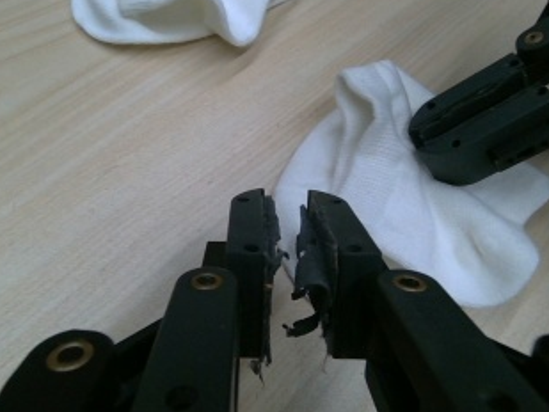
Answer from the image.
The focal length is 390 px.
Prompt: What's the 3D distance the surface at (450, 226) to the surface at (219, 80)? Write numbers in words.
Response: Four inches.

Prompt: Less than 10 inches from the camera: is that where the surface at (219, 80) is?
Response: Yes.

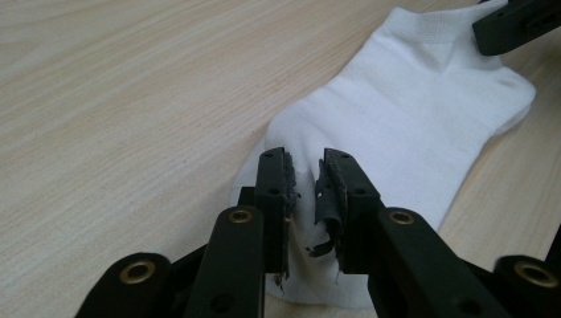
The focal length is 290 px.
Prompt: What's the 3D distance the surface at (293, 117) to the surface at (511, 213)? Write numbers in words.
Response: Five inches.

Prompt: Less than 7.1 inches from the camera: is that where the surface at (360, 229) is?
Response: Yes.

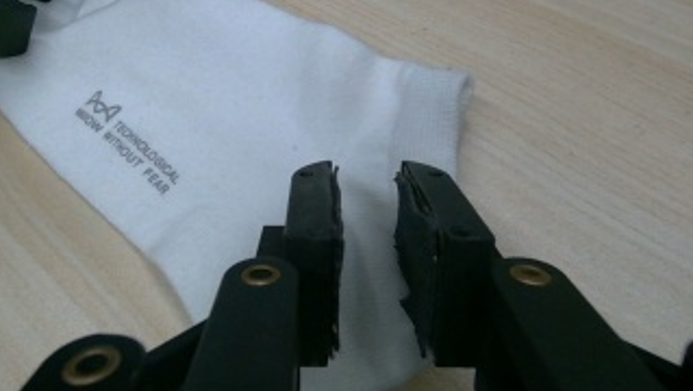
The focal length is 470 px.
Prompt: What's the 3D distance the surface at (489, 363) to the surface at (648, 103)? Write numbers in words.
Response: Four inches.

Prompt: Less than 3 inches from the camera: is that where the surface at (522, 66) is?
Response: No.

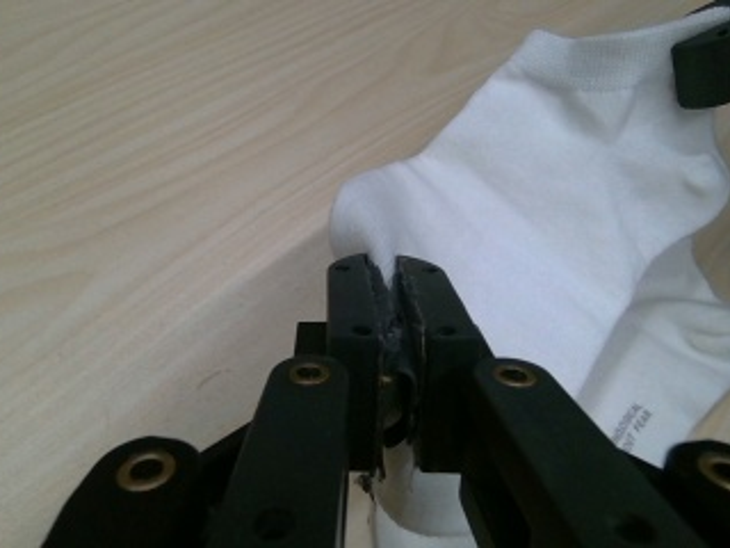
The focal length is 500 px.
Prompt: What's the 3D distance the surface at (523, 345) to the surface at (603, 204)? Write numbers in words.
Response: Two inches.

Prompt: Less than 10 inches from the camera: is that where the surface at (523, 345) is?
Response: Yes.

